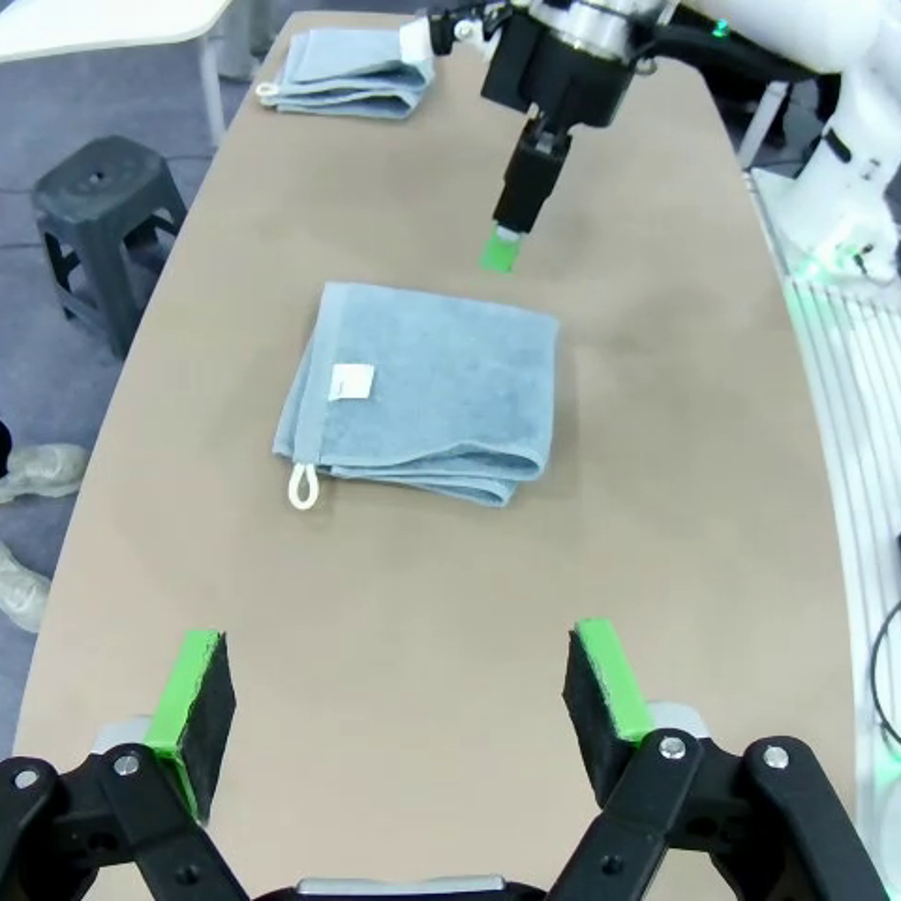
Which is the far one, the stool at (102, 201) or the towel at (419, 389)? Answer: the stool
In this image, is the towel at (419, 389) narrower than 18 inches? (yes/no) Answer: yes
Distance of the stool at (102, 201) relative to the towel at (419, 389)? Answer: around 42.4 inches
